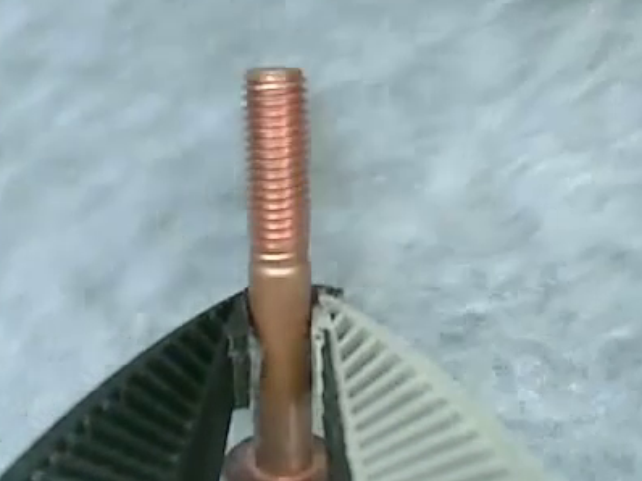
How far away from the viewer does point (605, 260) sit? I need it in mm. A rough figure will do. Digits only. 131
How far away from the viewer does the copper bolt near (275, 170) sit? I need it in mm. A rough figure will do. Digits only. 110
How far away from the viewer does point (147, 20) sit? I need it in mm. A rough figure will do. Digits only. 113
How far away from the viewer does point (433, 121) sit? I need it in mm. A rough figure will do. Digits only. 120
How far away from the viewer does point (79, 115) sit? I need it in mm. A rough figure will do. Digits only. 120
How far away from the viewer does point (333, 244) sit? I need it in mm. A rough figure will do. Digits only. 131
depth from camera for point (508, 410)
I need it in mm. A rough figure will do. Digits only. 147
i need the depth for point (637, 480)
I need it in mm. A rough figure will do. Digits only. 154
